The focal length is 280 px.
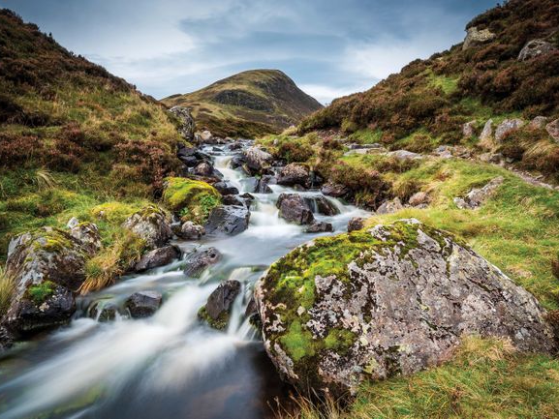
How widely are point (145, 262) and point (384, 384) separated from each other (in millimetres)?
6994

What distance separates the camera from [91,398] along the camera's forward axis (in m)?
4.73

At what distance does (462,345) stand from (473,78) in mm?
19621

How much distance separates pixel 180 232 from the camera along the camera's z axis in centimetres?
1048

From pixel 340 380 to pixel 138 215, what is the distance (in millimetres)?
7990

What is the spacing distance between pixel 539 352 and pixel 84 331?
8.14 meters

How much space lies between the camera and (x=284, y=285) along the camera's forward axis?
4.65 metres

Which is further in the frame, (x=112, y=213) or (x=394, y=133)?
(x=394, y=133)

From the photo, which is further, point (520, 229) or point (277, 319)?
point (520, 229)

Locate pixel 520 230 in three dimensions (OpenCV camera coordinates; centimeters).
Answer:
(609, 53, 687)

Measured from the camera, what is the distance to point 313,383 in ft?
12.4

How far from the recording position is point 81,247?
7531mm

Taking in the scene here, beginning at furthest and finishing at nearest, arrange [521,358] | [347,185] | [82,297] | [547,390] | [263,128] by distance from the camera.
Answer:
[263,128]
[347,185]
[82,297]
[521,358]
[547,390]

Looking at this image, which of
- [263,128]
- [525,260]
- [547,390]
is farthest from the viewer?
[263,128]

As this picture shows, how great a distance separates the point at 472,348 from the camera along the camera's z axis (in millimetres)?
3626

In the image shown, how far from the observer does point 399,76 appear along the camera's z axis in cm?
2583

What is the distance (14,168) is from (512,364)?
14.3 meters

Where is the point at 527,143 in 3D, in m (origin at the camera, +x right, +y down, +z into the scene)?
(10.47, -2.78, 11.46)

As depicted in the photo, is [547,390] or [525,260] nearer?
[547,390]

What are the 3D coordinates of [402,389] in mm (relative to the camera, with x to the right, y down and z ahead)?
(1483, 2162, 3329)

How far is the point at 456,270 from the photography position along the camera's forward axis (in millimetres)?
4626

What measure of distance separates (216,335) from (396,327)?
377 cm

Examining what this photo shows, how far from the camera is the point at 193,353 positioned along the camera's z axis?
5615 millimetres
